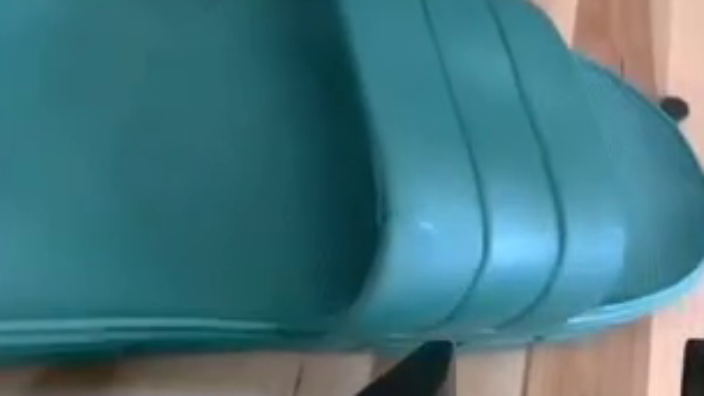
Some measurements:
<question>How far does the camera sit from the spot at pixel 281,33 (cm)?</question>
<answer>Its depth is about 19.4 cm.</answer>
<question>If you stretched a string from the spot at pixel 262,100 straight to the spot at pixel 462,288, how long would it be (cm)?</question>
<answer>The distance is about 6.7 cm.</answer>
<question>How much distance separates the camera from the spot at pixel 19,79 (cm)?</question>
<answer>Looks like 17.7 cm.</answer>
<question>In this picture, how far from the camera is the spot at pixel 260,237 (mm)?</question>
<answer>I'd estimate 173 mm.</answer>
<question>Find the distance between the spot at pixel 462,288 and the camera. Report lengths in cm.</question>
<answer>Roughly 15.8 cm.</answer>
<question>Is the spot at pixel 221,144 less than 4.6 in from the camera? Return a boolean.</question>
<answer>false</answer>
